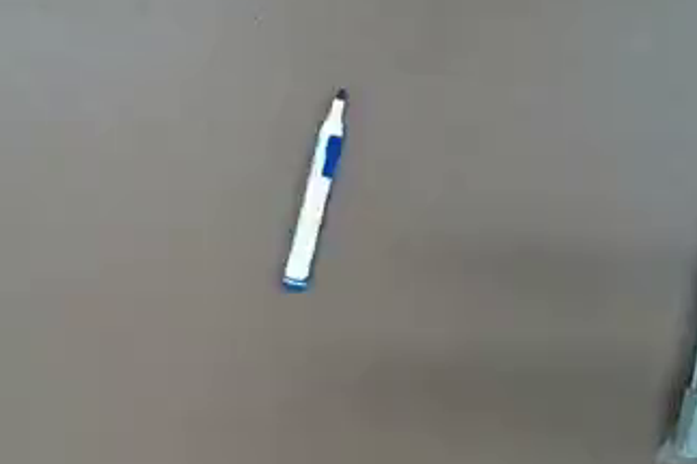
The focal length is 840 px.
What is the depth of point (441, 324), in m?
0.577
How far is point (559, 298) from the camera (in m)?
0.569
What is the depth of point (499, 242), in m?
0.566
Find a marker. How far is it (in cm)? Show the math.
Pixel: (331, 130)
Opposite edges: (293, 291), (341, 91)
Size in the image = sqrt((341 - 293)^2 + (291 - 91)^2) = 206 px
Physical size ≈ 13.7 cm
Depth = focal length * physical size / size in the image = 840 * 13.7 / 206 = 55.9 cm
